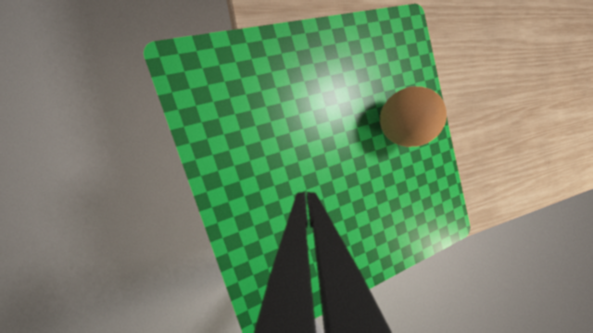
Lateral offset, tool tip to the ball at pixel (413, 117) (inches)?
right by 4.6
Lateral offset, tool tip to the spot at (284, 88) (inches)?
left by 0.4
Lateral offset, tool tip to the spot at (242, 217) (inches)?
left by 2.3
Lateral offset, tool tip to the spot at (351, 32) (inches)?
right by 2.7
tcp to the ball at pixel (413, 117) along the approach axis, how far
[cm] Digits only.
11.9
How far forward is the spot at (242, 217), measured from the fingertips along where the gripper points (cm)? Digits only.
7.2
